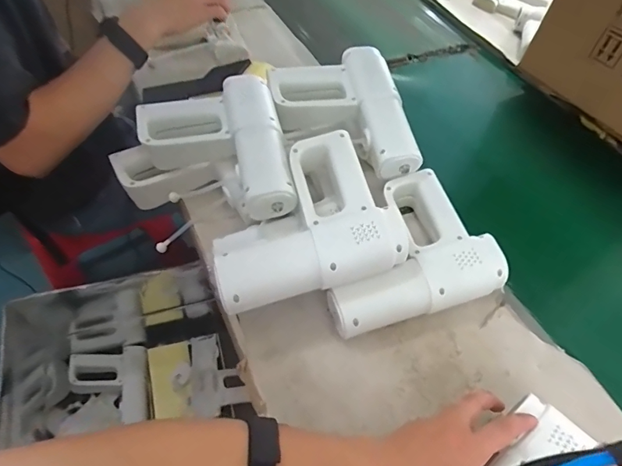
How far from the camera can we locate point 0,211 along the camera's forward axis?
751 millimetres

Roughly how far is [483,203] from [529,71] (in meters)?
0.280

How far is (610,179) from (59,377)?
4.261 ft

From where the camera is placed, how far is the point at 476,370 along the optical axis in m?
0.481

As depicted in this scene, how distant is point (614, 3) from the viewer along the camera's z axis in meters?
0.670

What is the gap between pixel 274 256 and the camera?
1.477 feet

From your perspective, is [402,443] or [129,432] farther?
[402,443]

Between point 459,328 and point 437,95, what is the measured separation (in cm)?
55.9

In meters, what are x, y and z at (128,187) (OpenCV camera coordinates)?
(-0.251, -0.062, 0.577)

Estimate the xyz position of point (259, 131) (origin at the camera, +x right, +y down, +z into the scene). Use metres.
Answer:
(-0.067, -0.132, 0.543)

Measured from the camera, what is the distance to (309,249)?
17.71 inches

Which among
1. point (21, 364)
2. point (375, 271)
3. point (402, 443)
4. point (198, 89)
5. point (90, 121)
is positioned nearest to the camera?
point (402, 443)

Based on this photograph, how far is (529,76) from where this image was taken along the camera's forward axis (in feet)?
2.746

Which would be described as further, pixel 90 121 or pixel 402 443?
pixel 90 121

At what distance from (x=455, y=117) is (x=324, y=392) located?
65.2 centimetres

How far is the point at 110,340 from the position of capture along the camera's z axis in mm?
1093

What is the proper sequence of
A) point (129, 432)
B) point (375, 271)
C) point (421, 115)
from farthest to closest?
point (421, 115) → point (375, 271) → point (129, 432)

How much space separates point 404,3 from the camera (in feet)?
3.920

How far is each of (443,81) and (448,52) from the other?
0.102m

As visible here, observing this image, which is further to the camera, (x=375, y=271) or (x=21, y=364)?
(x=21, y=364)

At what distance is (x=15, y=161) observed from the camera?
540mm

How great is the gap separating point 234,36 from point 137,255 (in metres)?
0.851

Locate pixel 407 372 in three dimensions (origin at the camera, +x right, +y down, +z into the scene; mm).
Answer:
(111, 159, 480)
